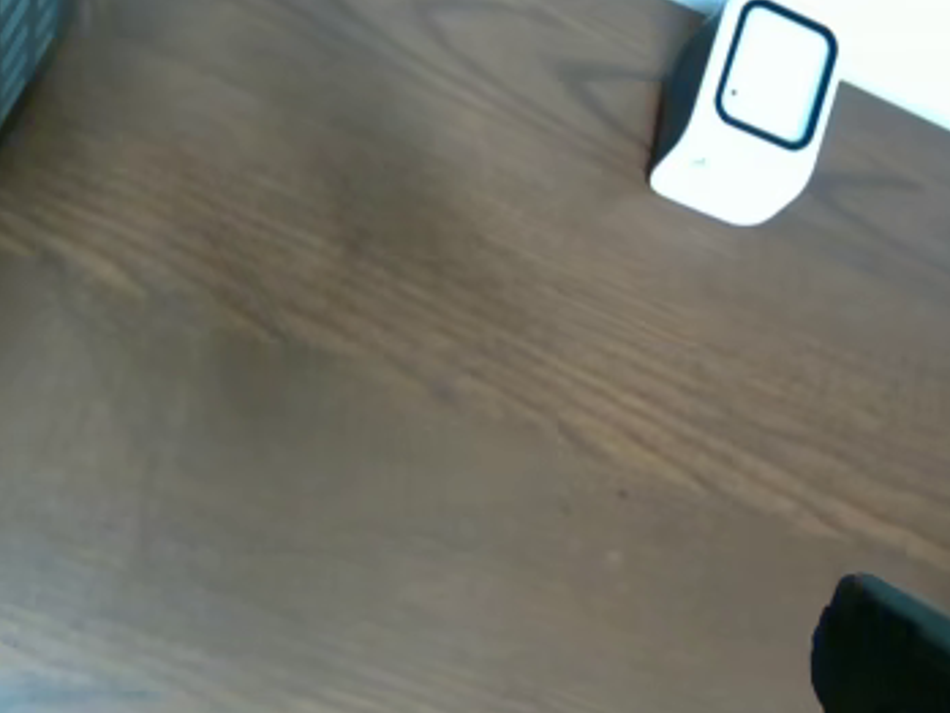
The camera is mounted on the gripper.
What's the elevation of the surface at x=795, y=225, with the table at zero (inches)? 0.0 in.
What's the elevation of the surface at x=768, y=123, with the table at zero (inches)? 2.6 in.
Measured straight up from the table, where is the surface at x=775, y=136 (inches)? 2.5 in.
